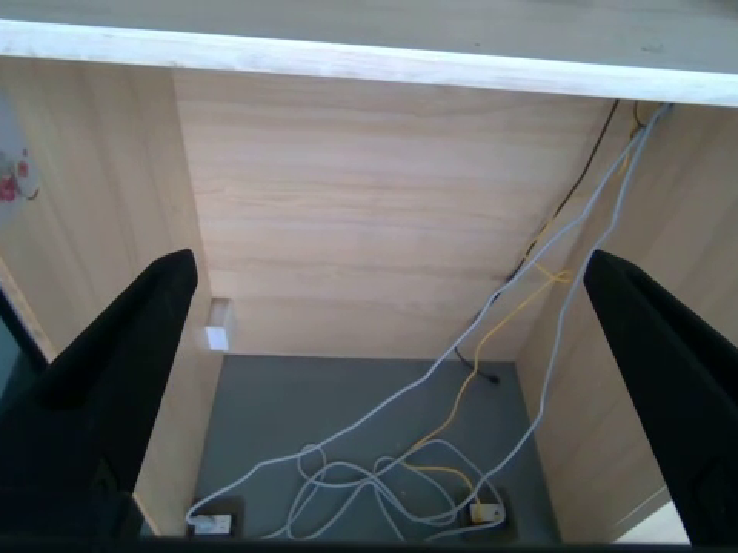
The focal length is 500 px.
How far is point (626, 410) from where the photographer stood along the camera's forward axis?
88.0 centimetres

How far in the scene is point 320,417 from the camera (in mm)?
1186

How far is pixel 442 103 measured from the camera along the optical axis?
830 mm

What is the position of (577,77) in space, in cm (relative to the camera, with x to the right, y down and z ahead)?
(10.5, -10.0, 26.5)

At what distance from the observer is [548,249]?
3.443ft

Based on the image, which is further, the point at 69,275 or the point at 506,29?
the point at 69,275

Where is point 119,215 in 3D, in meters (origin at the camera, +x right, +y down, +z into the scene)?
(-0.288, -0.070, 0.598)

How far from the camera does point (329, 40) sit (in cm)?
25.2

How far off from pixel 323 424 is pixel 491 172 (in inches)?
26.02

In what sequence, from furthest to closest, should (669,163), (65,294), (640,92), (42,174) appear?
(669,163), (65,294), (42,174), (640,92)

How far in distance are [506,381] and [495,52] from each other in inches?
44.28

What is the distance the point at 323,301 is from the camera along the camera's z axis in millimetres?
1142

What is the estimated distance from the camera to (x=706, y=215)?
722mm

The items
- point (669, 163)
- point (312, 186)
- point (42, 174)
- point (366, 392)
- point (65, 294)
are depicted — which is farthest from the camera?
point (366, 392)

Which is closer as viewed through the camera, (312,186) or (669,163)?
(669,163)

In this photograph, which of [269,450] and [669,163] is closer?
[669,163]

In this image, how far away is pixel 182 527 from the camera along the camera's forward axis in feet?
3.252

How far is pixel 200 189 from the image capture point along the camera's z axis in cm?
91.5

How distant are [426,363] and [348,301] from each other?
0.961 ft

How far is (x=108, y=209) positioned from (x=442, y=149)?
0.541 meters

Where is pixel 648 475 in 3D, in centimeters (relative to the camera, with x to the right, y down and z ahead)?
(44.2, 31.5, 82.2)

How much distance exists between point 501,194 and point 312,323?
1.676 feet

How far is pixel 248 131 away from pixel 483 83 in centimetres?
64.4
